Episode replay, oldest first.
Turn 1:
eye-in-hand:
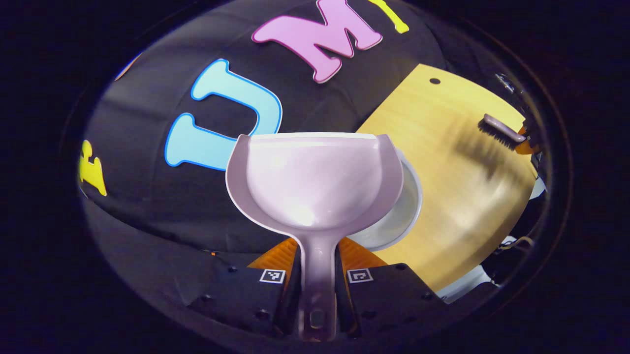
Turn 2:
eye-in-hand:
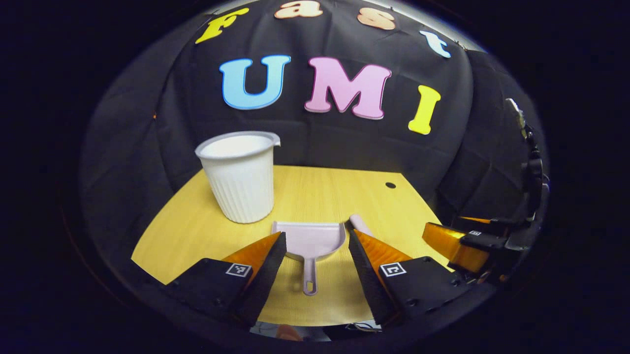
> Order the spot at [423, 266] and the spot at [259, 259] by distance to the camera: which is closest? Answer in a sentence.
When the spot at [423, 266] and the spot at [259, 259] are compared by distance to the camera, the closer is the spot at [423, 266].
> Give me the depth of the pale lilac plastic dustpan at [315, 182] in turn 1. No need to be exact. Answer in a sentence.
The pale lilac plastic dustpan at [315, 182] in turn 1 is at a depth of 0.16 m.
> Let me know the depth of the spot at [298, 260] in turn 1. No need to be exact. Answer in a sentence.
Judging by eye, the spot at [298, 260] in turn 1 is 0.10 m from the camera.
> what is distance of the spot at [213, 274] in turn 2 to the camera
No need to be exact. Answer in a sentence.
The spot at [213, 274] in turn 2 has a depth from the camera of 0.06 m.
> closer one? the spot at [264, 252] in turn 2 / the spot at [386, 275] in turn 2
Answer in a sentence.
In the depth comparison of the spot at [264, 252] in turn 2 and the spot at [386, 275] in turn 2, the closer one is the spot at [386, 275] in turn 2.
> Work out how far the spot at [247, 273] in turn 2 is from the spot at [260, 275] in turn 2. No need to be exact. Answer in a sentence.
Taking depth into account, the spot at [247, 273] in turn 2 and the spot at [260, 275] in turn 2 are 0.01 m apart.
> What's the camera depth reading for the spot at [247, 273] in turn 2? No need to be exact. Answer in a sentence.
The range from the camera to the spot at [247, 273] in turn 2 is 0.06 m.
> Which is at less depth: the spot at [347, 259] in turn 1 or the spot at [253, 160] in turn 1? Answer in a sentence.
Measured from the camera, the closer of the spot at [347, 259] in turn 1 and the spot at [253, 160] in turn 1 is the spot at [347, 259] in turn 1.
